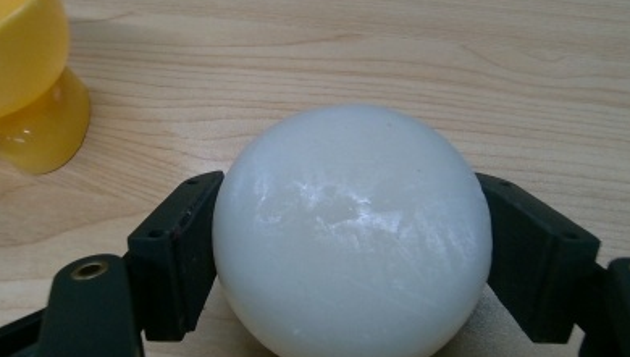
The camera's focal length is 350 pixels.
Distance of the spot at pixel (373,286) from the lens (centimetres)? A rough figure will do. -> 6 centimetres
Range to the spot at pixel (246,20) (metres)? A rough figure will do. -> 0.17 metres
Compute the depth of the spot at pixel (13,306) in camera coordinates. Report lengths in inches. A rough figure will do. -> 4 inches
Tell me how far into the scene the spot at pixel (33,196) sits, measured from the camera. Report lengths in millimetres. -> 127 millimetres
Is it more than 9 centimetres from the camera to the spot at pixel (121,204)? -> yes
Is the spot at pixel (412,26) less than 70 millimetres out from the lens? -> no
